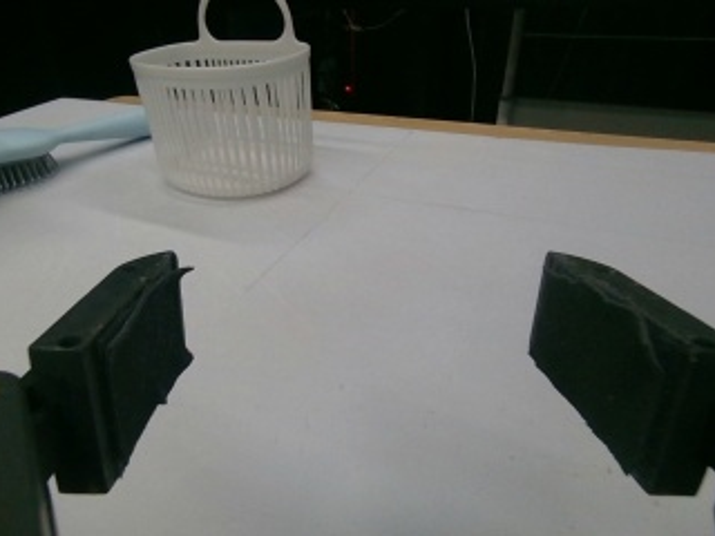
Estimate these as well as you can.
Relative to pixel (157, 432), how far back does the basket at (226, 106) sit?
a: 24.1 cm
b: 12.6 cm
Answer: b
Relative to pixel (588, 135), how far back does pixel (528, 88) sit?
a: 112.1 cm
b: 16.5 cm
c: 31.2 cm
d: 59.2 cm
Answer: a
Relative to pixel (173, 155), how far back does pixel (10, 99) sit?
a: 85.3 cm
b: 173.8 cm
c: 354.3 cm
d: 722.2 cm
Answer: a
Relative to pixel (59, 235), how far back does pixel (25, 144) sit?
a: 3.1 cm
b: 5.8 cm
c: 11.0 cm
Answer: b
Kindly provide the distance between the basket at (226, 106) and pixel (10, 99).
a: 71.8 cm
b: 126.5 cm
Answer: b
